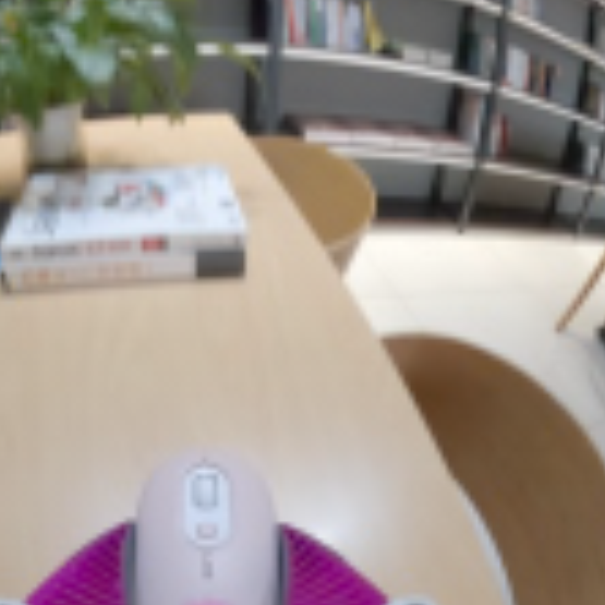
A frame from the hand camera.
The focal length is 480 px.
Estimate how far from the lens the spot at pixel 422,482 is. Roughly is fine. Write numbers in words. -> Thirty-four centimetres
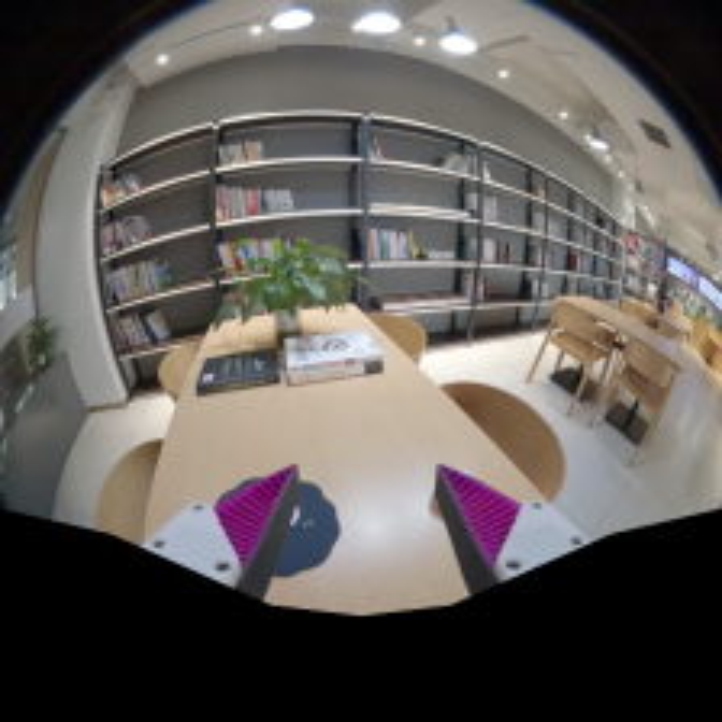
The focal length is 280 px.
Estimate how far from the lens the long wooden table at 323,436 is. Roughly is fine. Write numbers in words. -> Fifty-six centimetres
